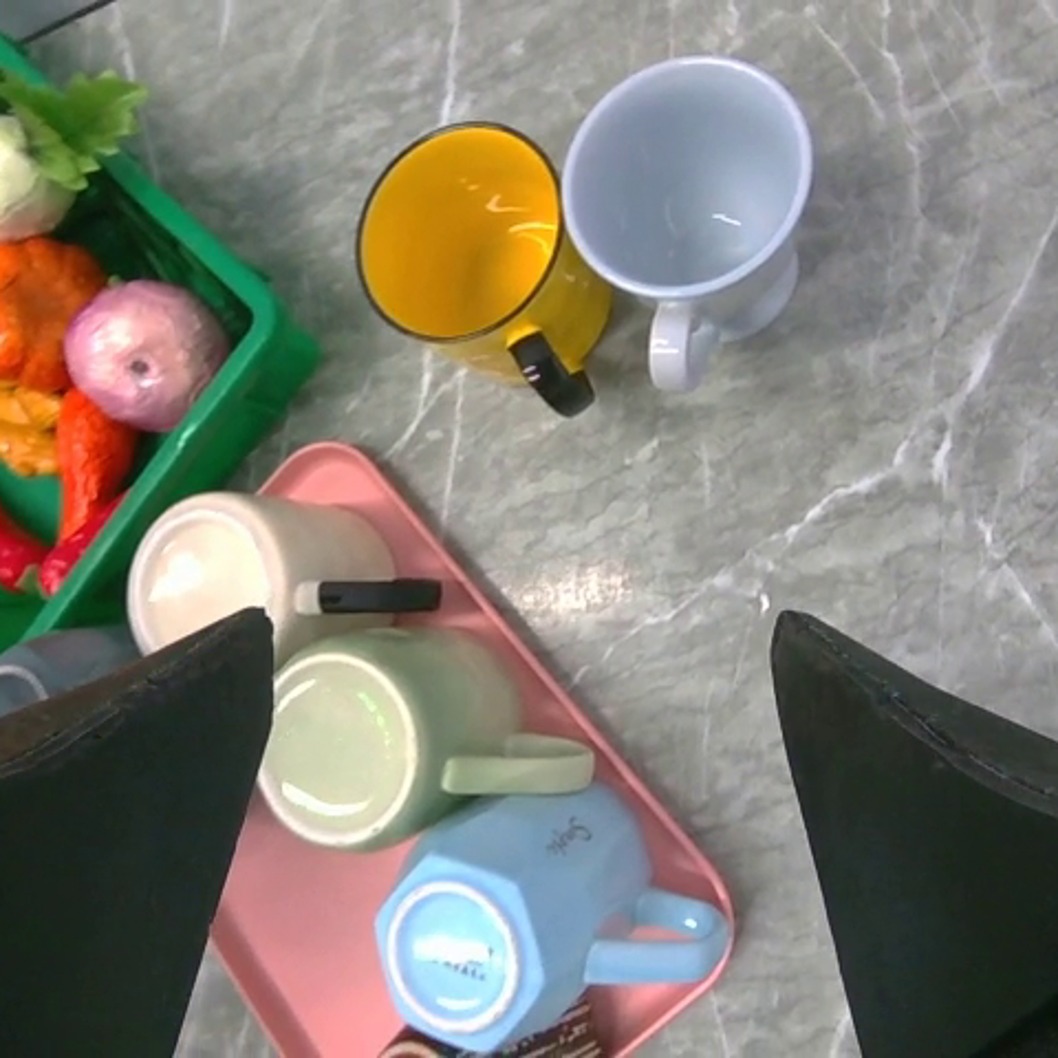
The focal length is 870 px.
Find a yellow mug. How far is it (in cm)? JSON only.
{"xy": [474, 265], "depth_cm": 41.1}
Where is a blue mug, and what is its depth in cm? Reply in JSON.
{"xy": [514, 909], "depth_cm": 27.4}
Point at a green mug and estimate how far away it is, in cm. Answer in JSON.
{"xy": [395, 726], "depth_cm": 31.6}
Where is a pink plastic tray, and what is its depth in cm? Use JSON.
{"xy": [294, 926], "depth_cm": 42.2}
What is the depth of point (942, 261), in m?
0.357
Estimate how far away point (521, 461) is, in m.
0.409
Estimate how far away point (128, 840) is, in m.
0.099
